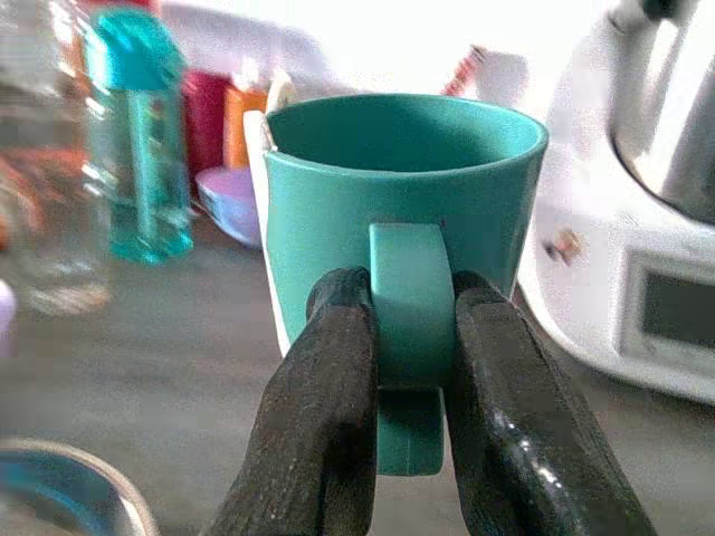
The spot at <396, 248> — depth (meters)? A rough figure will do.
0.08 m or so.
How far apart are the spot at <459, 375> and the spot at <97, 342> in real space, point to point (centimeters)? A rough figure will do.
Straight line: 31 cm.
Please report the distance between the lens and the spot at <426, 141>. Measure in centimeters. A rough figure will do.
Around 16 cm.
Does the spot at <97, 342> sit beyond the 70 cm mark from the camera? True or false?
false
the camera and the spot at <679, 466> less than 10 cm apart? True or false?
false
